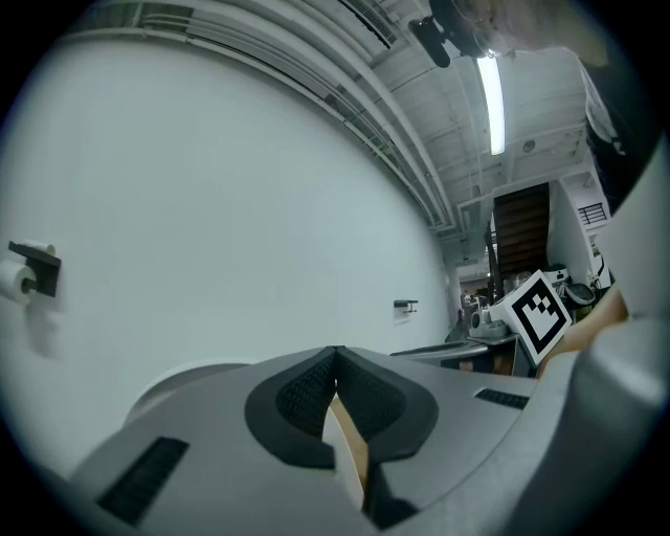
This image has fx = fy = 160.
Of the two, pixel column 391, row 262 and pixel column 316, row 263, the farther is pixel column 391, row 262.
The distance between the camera and pixel column 377, row 201 comes out to 49.4 in.
Checking pixel column 408, row 137 against pixel column 241, row 251, the farther from the camera turns out to be pixel column 408, row 137.
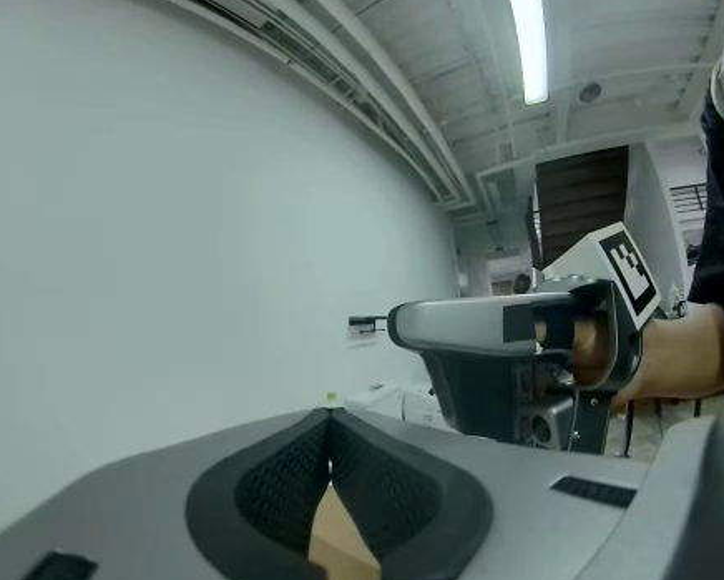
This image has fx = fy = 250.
Of the two, pixel column 234, row 301 and pixel column 374, row 200, the farther is pixel column 374, row 200.
The distance between the camera and pixel column 489, row 95 comes out to 69.8 in.
Checking pixel column 386, row 378 against pixel column 266, row 343, the farther from the camera turns out to be pixel column 386, row 378.
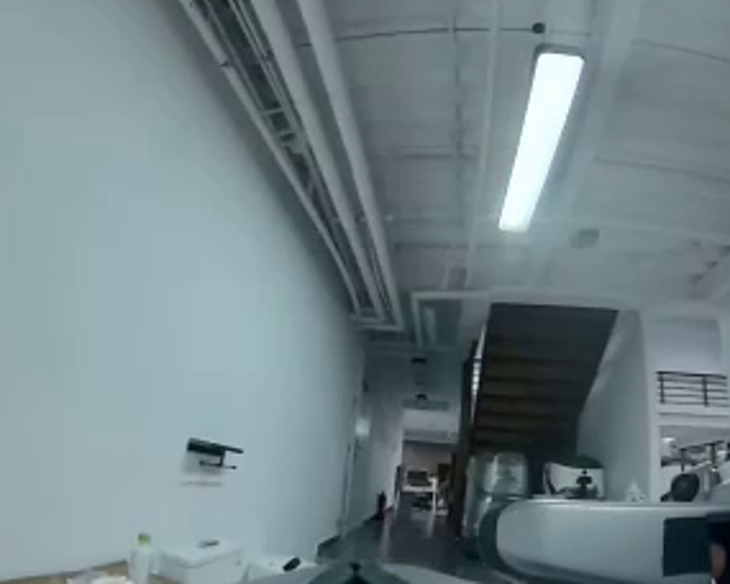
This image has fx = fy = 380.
Of the two, pixel column 298, row 531 and pixel column 65, row 490, the farther is pixel column 298, row 531.
The distance between the camera and pixel column 285, row 142 comes out to 78.3 in.
Checking pixel column 521, row 577 against pixel column 405, row 157, the farther from the camera turns out to be pixel column 405, row 157.
